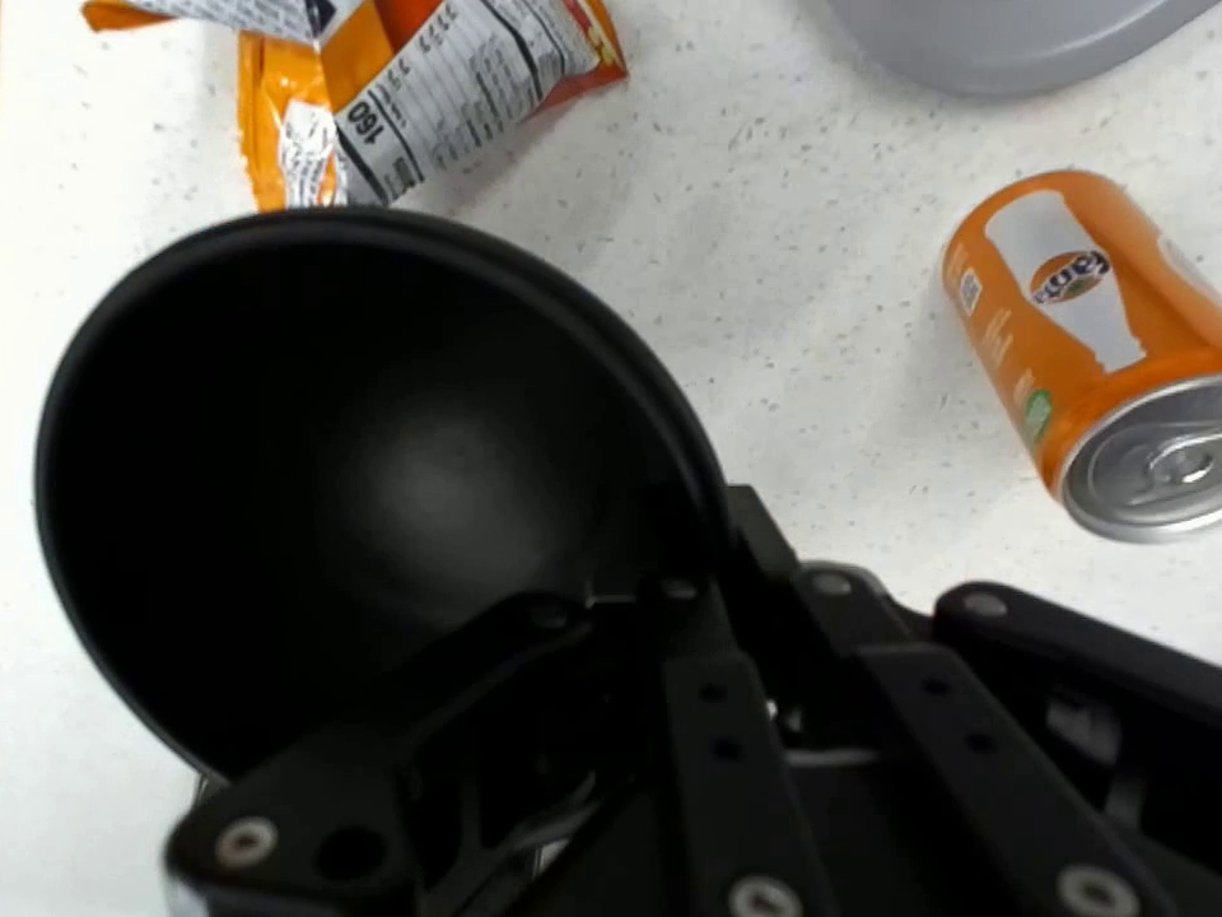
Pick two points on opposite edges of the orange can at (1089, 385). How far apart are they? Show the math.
Physical size: about 5.7 cm
Edges: (1026, 444), (1205, 280)
Size in the image = sqrt((1205 - 1026)^2 + (444 - 280)^2) = 243 px
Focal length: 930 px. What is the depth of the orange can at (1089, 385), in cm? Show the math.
Distance from the camera = focal length * physical size / size in the image = 930 * 5.7 / 243 = 21.8 cm
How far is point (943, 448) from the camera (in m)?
0.354
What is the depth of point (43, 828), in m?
0.618
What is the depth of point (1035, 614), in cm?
11.7
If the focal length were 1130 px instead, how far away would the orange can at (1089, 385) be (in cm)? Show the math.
Distance from the camera = focal length * physical size / size in the image = 1130 * 5.7 / 243 = 26.5 cm
